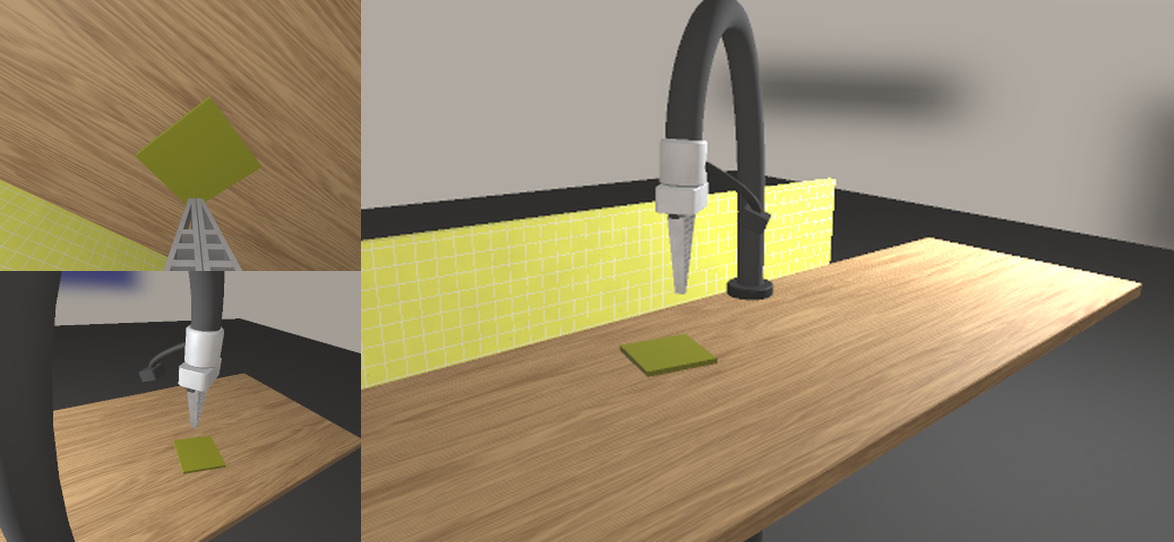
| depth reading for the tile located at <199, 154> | 21.7 centimeters. |
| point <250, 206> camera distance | 26.0 centimeters. |
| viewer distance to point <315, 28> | 17.6 centimeters. |
